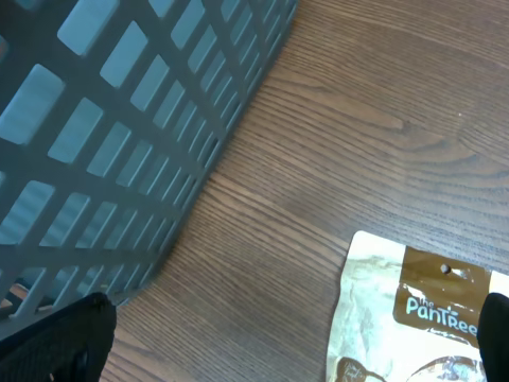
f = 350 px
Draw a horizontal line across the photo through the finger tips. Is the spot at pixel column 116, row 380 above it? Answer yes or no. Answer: No.
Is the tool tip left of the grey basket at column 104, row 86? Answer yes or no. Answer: No.
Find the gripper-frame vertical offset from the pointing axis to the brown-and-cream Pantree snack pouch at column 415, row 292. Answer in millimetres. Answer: Move 114 millimetres down.
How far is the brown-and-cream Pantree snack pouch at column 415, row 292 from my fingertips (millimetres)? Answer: Estimated at 200 millimetres.
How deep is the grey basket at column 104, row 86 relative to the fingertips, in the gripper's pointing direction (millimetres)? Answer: Something like 73 millimetres.
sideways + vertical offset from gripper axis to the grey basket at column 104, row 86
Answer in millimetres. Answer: Shift 75 millimetres left and 49 millimetres up.
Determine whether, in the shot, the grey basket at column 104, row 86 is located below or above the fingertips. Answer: In the shot, the grey basket at column 104, row 86 is above the fingertips.
